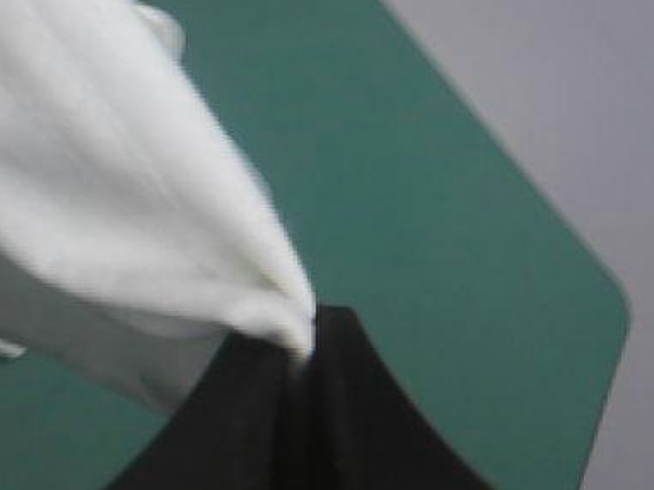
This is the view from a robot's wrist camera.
Operator: The point at x=424, y=432 and the point at x=562, y=456: which of them is farther from the lens?
Robot: Between the point at x=424, y=432 and the point at x=562, y=456, the more distant from the lens is the point at x=562, y=456.
Operator: Can you tell me which is farther away, the point at x=67, y=408 or the point at x=415, y=383?
Robot: Looking at the point at x=67, y=408 and the point at x=415, y=383, the one further back is the point at x=415, y=383.
Operator: Guess how far the point at x=373, y=480 is from the lens. No need to be exact.
Robot: The point at x=373, y=480 lies at roughly 8 centimetres from the camera.
Operator: How far does the point at x=231, y=408 lie from the point of view of this shot? No need to be exact.
Robot: From where the picture was taken, the point at x=231, y=408 is about 9 centimetres away.
Operator: depth of the point at x=320, y=373
No need to be exact.
Robot: The depth at the point at x=320, y=373 is 10 centimetres.
